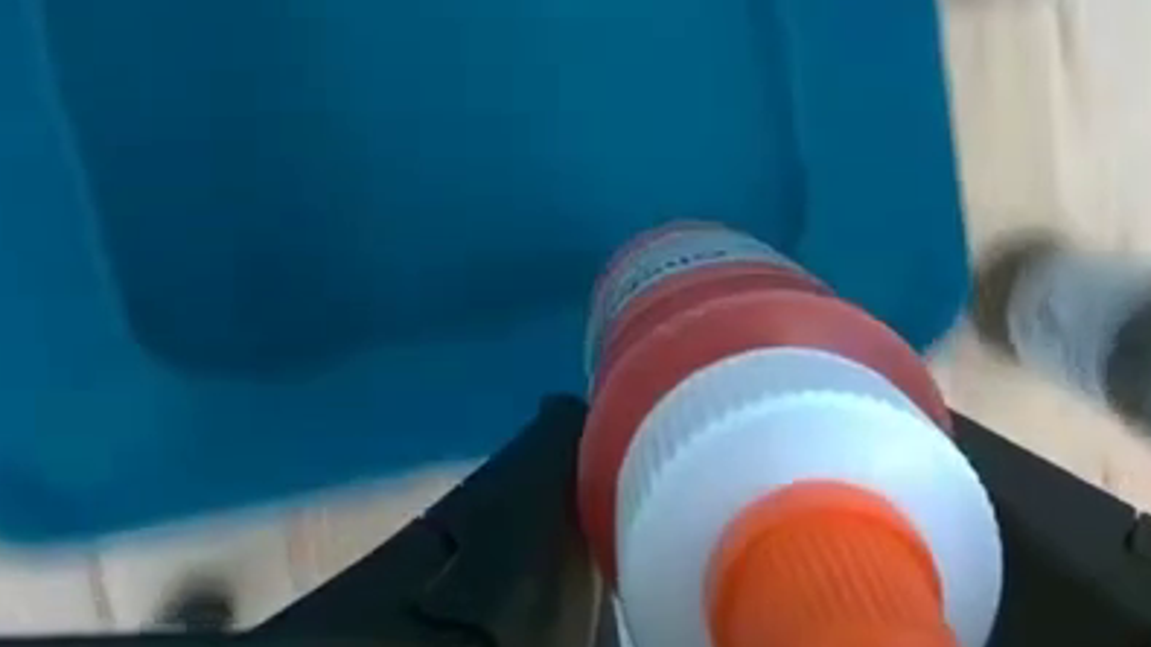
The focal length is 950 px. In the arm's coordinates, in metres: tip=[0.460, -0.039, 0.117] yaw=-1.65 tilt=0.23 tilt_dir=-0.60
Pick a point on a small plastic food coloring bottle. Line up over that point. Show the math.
Small plastic food coloring bottle: pixel (785, 479)
Where the gripper would land: (748, 427)
Error right in the picture ≈ -0.006 m (as if seen from straight overhead; perspective puts the point's pixel right of the landing spot)
Error up in the picture ≈ 0.011 m (as if seen from straight overhead; perspective puts the point's pixel below the landing spot)
Picture right, in the arm's axes = (cos(yaw), sin(yaw)) = (cos(-1.65), sin(-1.65)) = (-0.079, -0.997)
Picture up, in the arm's axes = (-sin(yaw), cos(yaw)) = (0.997, -0.079)
Move = error right × picture right + error up × picture up = -0.006 × (-0.079, -0.997) + 0.011 × (0.997, -0.079) = (0.011, 0.005) m
Goal = tip + move = (0.460, -0.039) + (0.011, 0.005) = (0.471, -0.034) m
Length of the move = √(0.011² + 0.005²) = 0.012 m
Lined up before moving (within 0.02 m)? 0.012 < 0.02, so yes
